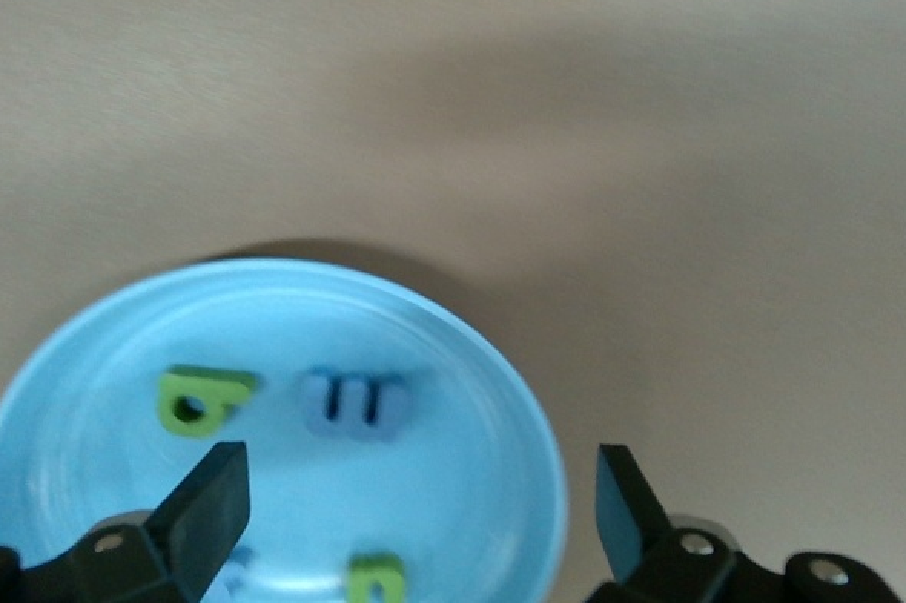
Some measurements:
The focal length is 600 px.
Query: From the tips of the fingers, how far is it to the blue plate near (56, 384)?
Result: About 0.131 m.
